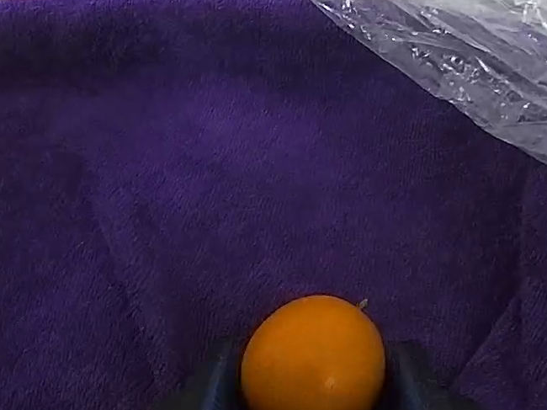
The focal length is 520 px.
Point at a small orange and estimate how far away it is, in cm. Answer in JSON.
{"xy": [313, 368], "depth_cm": 10.1}
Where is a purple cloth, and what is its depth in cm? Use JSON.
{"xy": [98, 185], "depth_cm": 15.6}
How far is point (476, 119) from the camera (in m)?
0.13
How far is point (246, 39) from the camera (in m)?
0.16
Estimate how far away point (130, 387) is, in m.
0.12
